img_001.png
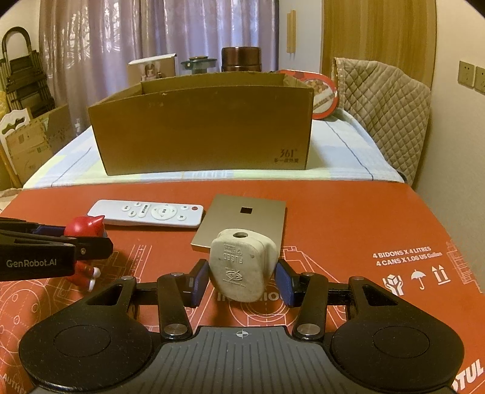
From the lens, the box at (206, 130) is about twenty-nine centimetres away.
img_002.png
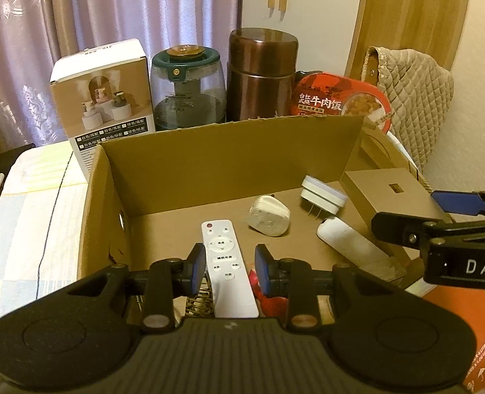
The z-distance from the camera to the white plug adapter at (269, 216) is twenty-nine centimetres.
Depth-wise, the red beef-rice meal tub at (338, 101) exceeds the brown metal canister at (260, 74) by eight centimetres.
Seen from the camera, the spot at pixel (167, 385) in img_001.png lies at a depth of four centimetres.
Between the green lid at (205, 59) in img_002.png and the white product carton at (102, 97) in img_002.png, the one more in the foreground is the white product carton.
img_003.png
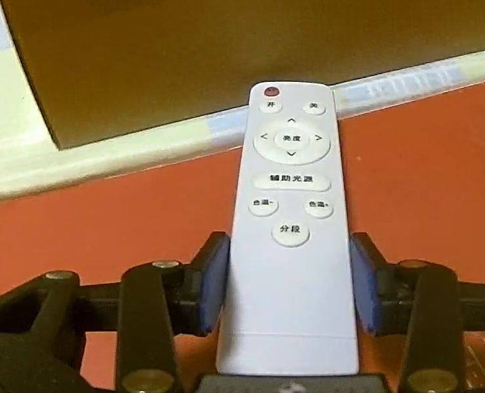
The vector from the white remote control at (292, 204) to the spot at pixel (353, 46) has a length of eleven centimetres.
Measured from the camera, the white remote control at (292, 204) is sixteen centimetres away.
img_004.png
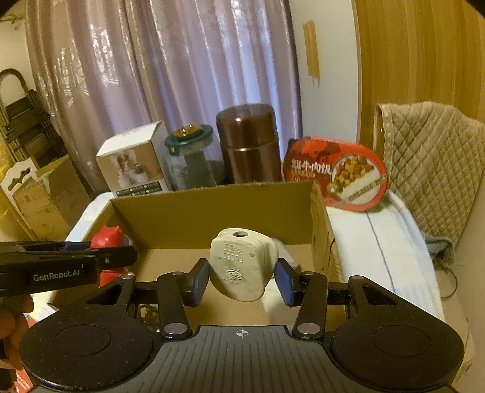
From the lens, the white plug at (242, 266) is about thirteen centimetres away.
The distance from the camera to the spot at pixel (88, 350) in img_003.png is sixteen centimetres.
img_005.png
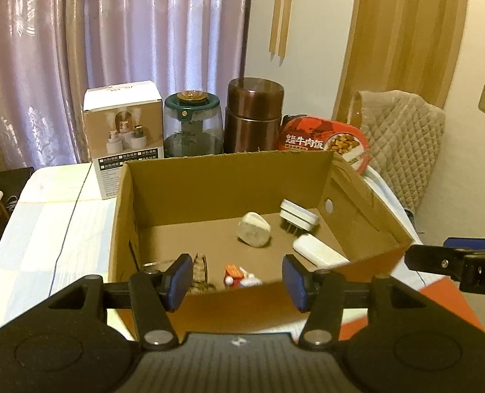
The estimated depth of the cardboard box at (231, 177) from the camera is forty-one centimetres.
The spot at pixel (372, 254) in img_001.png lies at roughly twenty centimetres from the camera.
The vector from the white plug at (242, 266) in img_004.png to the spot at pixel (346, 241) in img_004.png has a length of twenty-nine centimetres.
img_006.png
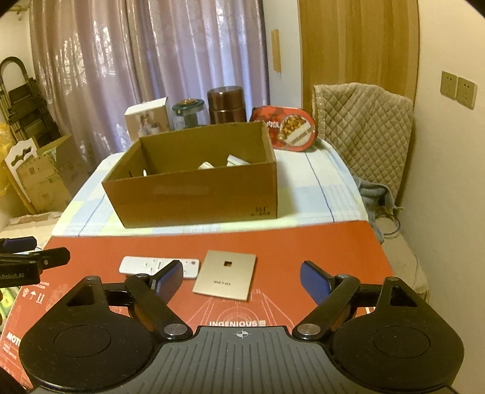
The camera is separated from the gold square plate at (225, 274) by thirty-four centimetres.
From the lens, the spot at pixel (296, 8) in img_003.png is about twenty centimetres away.
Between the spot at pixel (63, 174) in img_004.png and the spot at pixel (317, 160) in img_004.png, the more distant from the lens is the spot at pixel (63, 174) in img_004.png.
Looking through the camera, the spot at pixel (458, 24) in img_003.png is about twenty-four centimetres away.
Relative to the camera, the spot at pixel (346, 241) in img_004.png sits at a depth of thirty-five centimetres.
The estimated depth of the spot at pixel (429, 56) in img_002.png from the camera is forty-six centimetres.
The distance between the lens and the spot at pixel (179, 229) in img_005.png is forty-three centimetres.
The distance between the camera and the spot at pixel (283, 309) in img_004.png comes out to twenty-eight centimetres.
